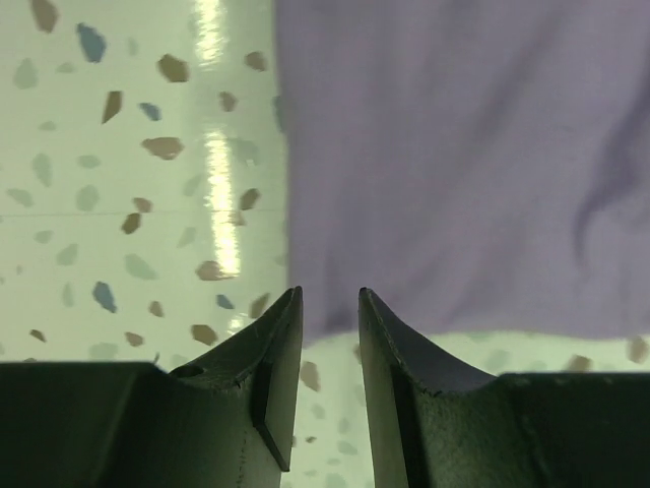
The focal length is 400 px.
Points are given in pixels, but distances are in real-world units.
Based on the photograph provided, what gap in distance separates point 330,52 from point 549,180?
0.134 metres

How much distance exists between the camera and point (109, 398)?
32mm

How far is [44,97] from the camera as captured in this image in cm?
20.4

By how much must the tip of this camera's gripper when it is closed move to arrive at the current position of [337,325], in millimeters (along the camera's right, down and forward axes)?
(4, 26, 85)

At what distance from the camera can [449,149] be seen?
0.211m

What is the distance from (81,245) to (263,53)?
145 mm

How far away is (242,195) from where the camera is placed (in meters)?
0.216

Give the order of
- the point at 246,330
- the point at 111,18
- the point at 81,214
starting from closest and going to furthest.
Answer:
the point at 246,330 < the point at 111,18 < the point at 81,214

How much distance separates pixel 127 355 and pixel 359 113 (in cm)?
19.4

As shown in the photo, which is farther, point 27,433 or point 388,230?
point 388,230

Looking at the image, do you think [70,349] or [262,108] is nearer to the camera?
[262,108]

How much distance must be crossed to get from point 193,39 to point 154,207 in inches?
3.51

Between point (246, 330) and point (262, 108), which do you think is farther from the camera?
point (262, 108)

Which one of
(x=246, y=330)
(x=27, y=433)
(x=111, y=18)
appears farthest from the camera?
(x=111, y=18)

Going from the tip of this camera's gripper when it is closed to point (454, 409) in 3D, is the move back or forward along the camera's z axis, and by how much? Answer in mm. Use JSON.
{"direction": "back", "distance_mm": 105}

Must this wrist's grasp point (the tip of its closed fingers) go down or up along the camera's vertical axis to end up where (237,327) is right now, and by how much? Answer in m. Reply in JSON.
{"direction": "down", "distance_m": 0.028}

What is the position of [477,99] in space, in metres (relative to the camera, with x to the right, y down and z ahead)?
(0.075, -0.078, 0.205)

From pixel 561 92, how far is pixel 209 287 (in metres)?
0.216

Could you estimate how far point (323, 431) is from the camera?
25.1 cm

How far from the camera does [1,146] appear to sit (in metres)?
0.210

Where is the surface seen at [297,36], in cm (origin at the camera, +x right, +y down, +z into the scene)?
(-1.8, -10.7, 19.8)

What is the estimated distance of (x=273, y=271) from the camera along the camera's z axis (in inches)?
8.91

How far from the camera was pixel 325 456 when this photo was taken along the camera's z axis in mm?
255

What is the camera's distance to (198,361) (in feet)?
0.270

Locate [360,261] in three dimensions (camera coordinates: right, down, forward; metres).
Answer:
(0.015, 0.006, 0.225)

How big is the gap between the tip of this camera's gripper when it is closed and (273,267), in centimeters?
8.3

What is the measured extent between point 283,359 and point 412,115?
156 millimetres
